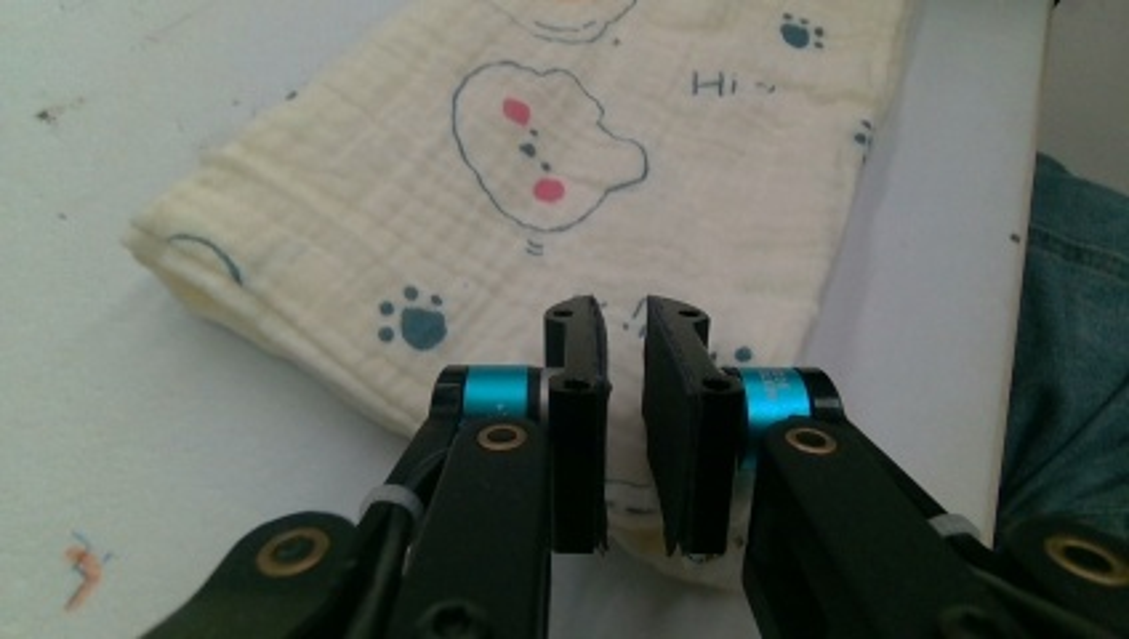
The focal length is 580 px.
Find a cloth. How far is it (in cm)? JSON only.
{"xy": [541, 153], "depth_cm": 15.9}
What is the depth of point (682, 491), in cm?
7.7
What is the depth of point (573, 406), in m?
0.075
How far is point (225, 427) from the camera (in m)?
0.120
